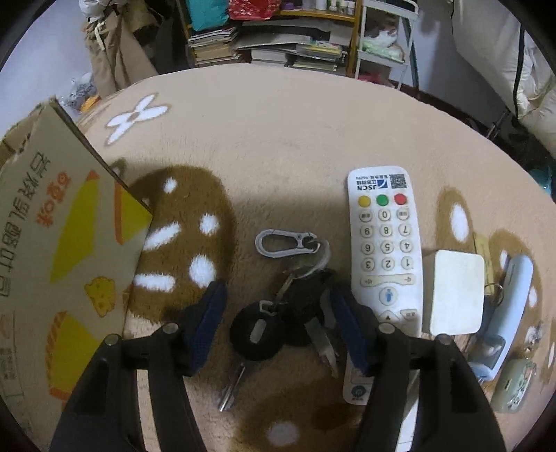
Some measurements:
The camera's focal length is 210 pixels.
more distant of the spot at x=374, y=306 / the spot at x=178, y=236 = spot at x=178, y=236
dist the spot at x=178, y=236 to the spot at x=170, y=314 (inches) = 1.9
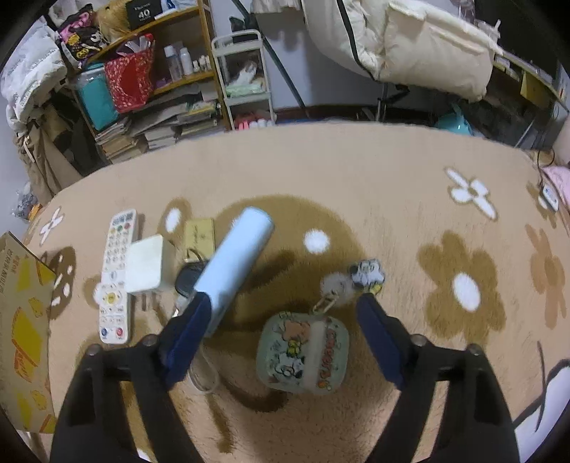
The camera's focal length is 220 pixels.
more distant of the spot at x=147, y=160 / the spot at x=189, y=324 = spot at x=147, y=160
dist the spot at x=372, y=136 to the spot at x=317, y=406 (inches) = 13.2
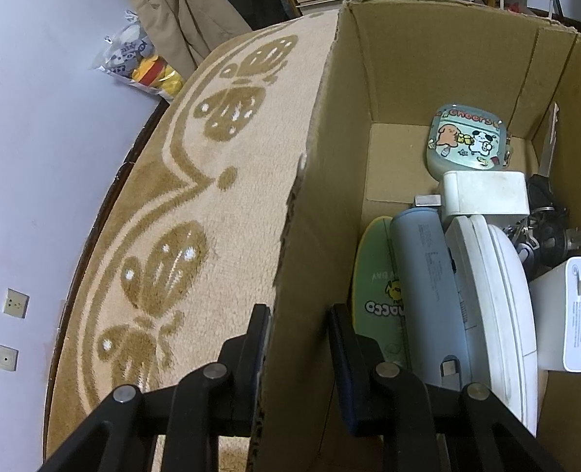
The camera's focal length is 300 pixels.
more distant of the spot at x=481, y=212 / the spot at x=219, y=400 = spot at x=481, y=212
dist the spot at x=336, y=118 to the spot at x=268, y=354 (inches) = 3.7
